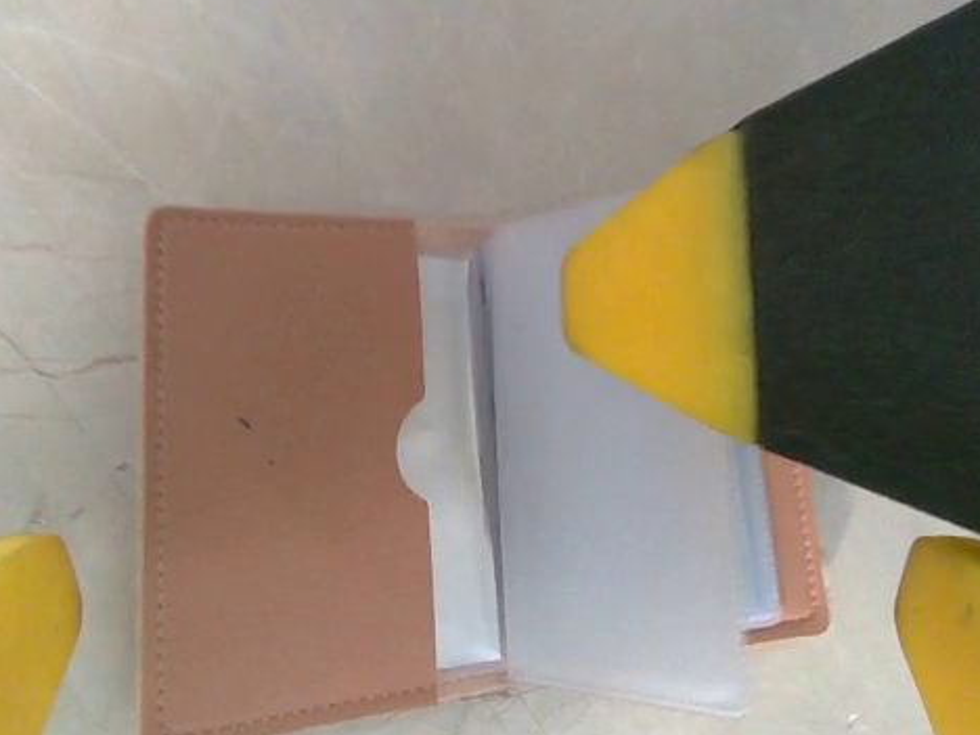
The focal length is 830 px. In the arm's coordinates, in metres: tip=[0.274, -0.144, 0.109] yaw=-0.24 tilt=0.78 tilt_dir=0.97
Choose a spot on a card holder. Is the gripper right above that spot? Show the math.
Card holder: at (292, 581)
Where the gripper would land: (353, 541)
Offset right in the picture ~ -0.013 m
Offset up in the picture ~ -0.007 m
Picture right, in the arm's axes = (cos(yaw), sin(yaw)) = (cos(-0.24), sin(-0.24)) = (0.971, -0.238)
Picture up, in the arm's axes = (-sin(yaw), cos(yaw)) = (0.238, 0.971)
Move = offset right * picture right + offset up * picture up = -0.013 * (0.971, -0.238) + (-0.007) * (0.238, 0.971) = (-0.014, -0.004) m
New position = tip + move = (0.274, -0.144) + (-0.014, -0.004) = (0.260, -0.148) m
Distance to move = sqrt((-0.014)**2 + (-0.004)**2) = 0.015 m
Lined up (within 0.02 m)? 0.015 < 0.02, so yes
